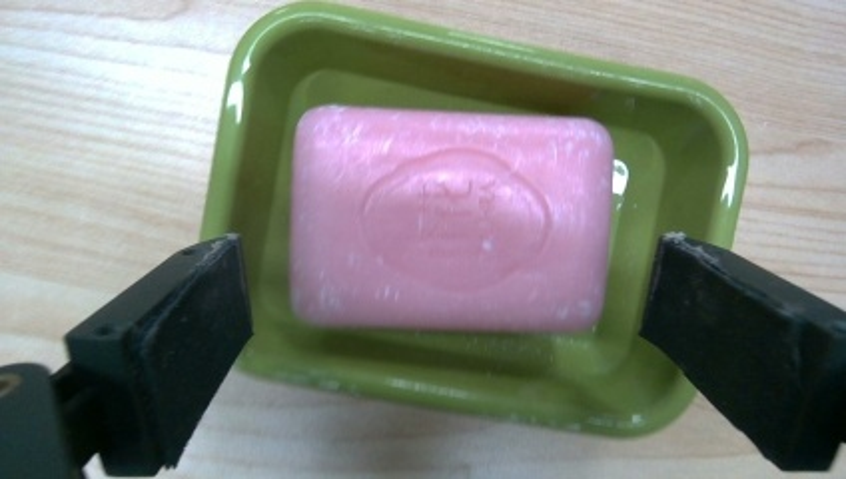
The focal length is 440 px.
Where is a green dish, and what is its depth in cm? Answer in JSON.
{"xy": [589, 382], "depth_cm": 12.5}
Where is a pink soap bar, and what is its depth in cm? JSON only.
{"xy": [449, 204], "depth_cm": 9.5}
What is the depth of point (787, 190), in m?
0.15
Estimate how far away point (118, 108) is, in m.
0.13
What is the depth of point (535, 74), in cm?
10.4
